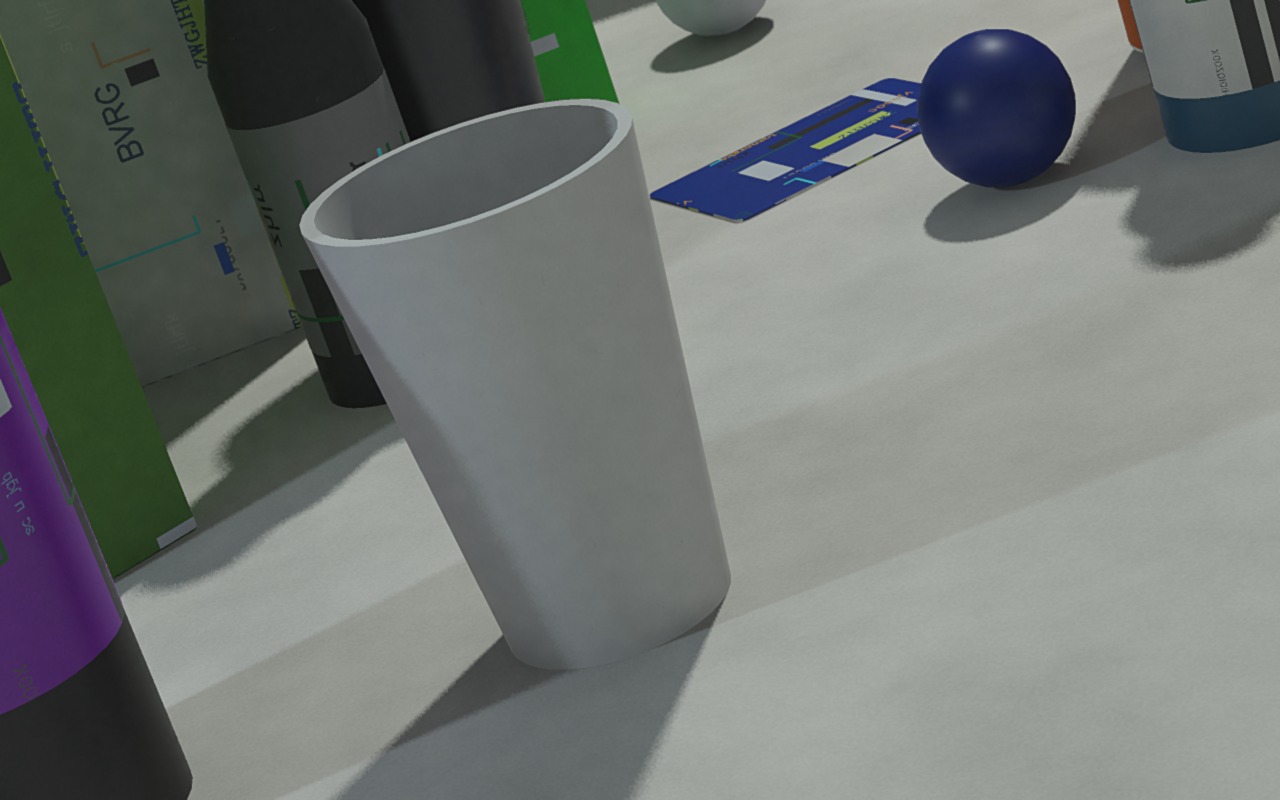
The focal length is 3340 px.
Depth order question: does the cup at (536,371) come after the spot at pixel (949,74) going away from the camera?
No.

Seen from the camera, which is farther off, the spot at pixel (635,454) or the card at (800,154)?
The card at (800,154).

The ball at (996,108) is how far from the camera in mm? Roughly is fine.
Approximately 842 millimetres.

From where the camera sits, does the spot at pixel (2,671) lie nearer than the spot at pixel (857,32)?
Yes.

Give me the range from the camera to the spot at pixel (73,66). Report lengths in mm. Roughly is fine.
Approximately 906 millimetres.

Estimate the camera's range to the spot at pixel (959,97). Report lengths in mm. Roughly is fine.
Approximately 845 millimetres.

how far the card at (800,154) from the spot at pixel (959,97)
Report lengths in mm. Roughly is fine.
Approximately 104 millimetres.

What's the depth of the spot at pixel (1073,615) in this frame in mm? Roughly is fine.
Approximately 637 millimetres.

